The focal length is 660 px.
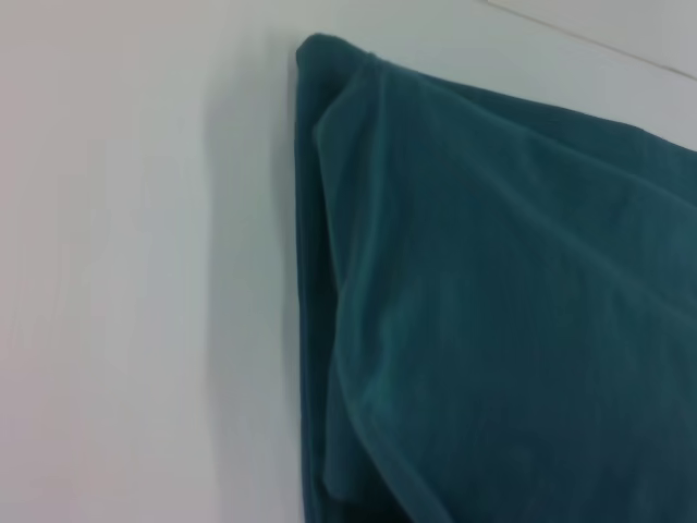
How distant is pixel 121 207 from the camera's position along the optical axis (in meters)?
0.213

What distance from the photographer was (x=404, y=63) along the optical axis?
29.2 centimetres

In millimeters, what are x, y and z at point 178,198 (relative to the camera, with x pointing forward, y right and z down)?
(223, -55, -23)

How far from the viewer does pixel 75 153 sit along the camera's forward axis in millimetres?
214

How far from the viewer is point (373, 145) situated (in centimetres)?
21.4

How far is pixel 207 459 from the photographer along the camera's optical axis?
0.640ft

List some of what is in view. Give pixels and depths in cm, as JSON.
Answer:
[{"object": "blue shirt", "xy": [490, 316], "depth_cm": 21.3}]

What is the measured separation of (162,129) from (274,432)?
110 mm

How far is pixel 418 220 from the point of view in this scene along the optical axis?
0.699 feet

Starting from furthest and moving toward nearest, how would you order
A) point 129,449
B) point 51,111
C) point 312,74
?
1. point 312,74
2. point 51,111
3. point 129,449

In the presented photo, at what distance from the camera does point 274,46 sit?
26.6 centimetres

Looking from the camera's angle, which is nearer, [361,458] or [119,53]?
[361,458]

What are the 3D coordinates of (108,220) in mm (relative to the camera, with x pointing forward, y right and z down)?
(210, -73, -14)

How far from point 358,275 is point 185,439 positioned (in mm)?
70

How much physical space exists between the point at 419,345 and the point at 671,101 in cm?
25.8

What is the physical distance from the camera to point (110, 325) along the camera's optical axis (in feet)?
0.650

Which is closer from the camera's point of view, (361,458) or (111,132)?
(361,458)

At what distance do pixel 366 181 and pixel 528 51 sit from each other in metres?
0.169
